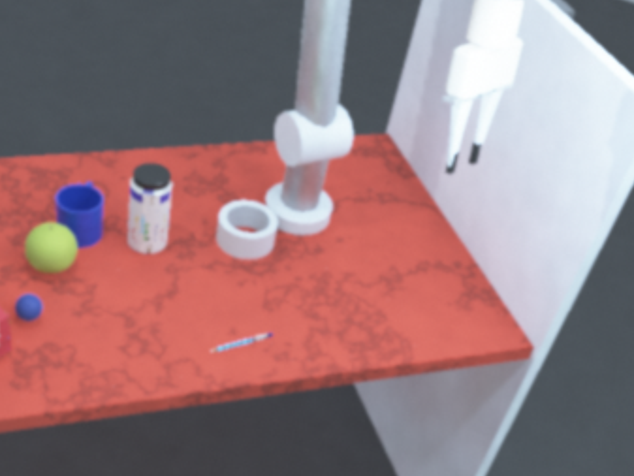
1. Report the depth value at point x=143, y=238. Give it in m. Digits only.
1.52
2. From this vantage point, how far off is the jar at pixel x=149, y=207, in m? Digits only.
1.48
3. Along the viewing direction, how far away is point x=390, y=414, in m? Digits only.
2.08
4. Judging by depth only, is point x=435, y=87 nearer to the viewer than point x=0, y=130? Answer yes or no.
yes
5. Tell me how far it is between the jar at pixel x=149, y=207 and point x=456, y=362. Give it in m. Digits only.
0.55
